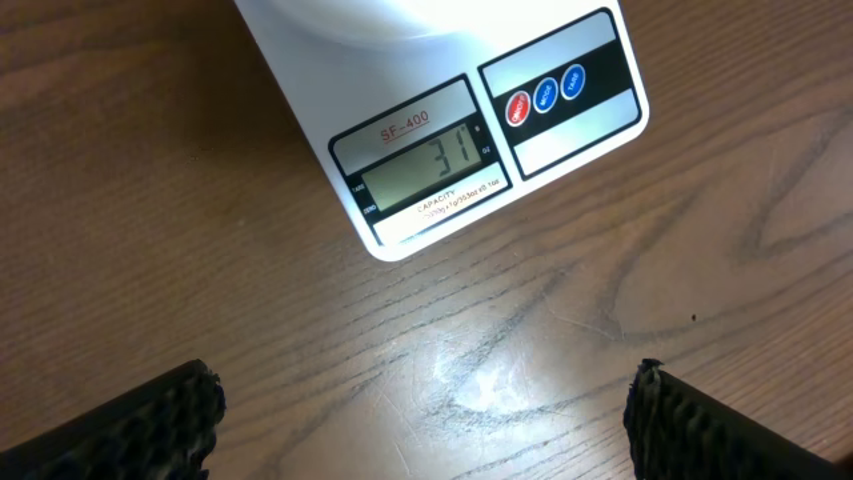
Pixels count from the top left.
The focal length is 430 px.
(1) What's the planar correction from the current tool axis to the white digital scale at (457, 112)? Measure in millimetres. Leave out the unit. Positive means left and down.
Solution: (-12, -39)
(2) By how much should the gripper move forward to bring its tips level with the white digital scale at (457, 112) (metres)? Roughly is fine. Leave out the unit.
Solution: 0.12
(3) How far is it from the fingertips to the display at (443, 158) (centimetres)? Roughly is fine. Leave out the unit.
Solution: 12
